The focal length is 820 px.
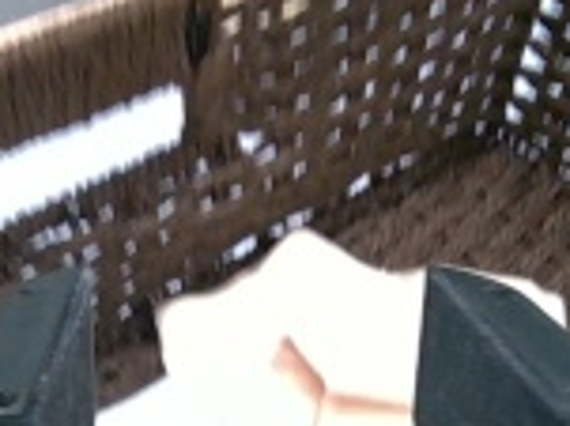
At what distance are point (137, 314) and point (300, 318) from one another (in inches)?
2.01

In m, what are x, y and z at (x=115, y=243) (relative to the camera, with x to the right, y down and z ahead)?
(-0.049, 0.009, 0.231)

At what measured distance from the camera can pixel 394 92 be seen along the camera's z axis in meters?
0.282

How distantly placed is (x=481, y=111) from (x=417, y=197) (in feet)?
0.149

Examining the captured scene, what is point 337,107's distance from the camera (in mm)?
266

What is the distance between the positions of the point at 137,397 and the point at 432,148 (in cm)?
15.5

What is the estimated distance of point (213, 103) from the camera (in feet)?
0.754

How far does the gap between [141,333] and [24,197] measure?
0.233 ft

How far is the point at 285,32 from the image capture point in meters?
0.235

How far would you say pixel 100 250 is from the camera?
22.8cm

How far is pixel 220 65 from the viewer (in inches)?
8.83

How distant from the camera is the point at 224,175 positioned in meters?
0.247

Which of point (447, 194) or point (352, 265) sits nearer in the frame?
point (352, 265)

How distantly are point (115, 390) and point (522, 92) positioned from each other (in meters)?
0.190

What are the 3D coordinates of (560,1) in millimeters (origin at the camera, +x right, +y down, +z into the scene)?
(92, -71, 299)

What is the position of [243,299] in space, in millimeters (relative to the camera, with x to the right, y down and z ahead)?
(-14, 28, 258)

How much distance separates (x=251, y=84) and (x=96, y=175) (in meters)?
0.052

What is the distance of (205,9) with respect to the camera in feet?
0.697

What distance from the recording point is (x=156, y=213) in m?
0.236
